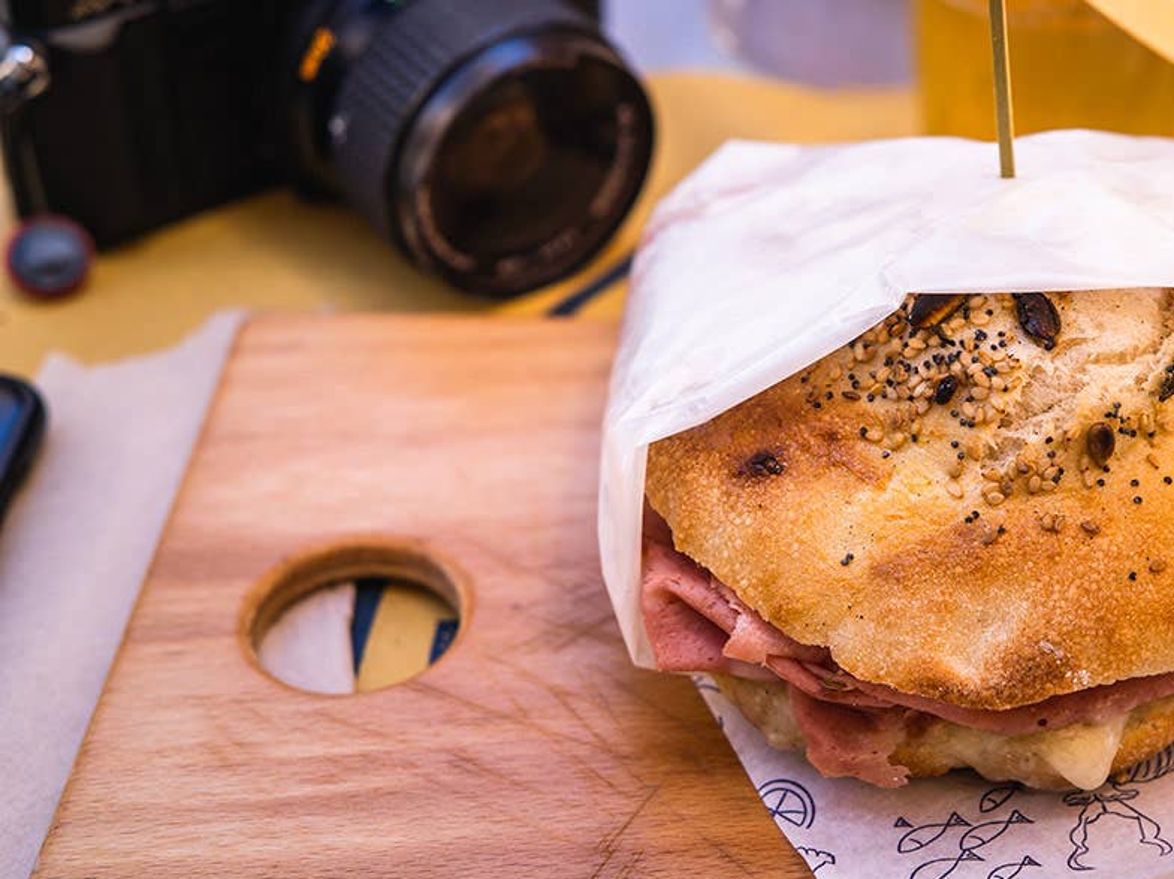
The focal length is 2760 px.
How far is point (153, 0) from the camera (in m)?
0.56
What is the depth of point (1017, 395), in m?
0.47
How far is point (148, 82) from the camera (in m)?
0.57
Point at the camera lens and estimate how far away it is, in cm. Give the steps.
Location: (491, 135)
Opposite edges: (365, 48), (619, 220)
Size in the image = √((619 - 365)² + (220 - 48)²) = 307 px
Physical size ≈ 6.4 cm
Depth = focal length × physical size / size in the image = 2760 × 6.4 / 307 = 57.5 cm
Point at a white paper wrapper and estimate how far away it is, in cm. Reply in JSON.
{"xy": [896, 238], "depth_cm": 47.9}
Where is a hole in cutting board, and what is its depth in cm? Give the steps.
Location: (352, 616)
Opposite edges: (243, 636), (465, 597)
Size in the image = √((465 - 243)² + (636 - 597)²) = 225 px
Physical size ≈ 4.2 cm
Depth = focal length × physical size / size in the image = 2760 × 4.2 / 225 = 51.5 cm
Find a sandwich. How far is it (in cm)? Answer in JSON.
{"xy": [996, 535], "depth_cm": 45.8}
